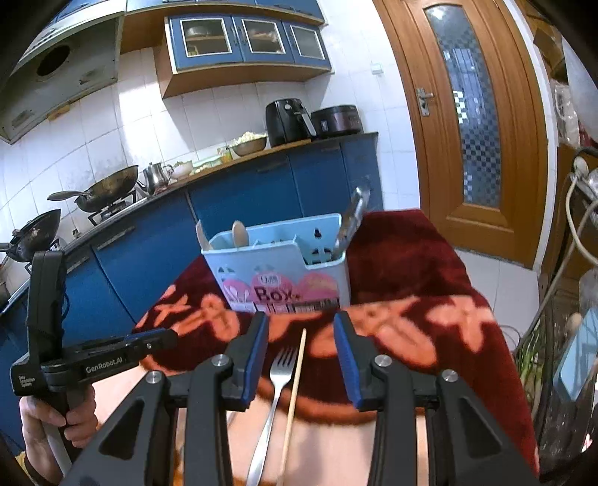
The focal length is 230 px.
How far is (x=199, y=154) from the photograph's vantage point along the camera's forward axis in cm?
110.9

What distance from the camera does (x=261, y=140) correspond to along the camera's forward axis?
39.89 inches

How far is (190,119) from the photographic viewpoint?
1005 mm

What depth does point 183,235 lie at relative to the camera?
0.712 metres

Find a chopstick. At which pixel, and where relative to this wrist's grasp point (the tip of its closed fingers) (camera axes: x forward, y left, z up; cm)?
[297, 374], offset (8.3, 0.4, -7.9)

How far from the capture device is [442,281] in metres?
0.278

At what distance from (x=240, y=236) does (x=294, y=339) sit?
0.140m

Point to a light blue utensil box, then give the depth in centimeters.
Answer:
(280,273), 27.8 centimeters

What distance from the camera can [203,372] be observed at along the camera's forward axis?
7.0cm

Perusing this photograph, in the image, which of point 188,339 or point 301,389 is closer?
point 301,389

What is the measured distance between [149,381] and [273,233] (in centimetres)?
27.5

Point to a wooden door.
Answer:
(478, 123)

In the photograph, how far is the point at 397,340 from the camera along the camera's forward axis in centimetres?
22.1

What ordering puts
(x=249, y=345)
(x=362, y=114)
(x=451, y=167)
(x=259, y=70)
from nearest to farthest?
(x=249, y=345) < (x=259, y=70) < (x=451, y=167) < (x=362, y=114)

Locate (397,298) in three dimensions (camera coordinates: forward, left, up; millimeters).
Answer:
(301, -138, -56)

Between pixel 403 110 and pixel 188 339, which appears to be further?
pixel 403 110

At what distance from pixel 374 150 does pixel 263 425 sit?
61.90 inches

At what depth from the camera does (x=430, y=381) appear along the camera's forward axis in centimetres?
6.8

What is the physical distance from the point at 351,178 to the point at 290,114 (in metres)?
0.505

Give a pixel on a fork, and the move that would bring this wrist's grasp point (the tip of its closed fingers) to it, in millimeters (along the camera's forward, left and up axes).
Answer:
(278,374), offset (86, 23, -82)

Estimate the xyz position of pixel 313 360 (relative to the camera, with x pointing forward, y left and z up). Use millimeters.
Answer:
(228, -15, -108)
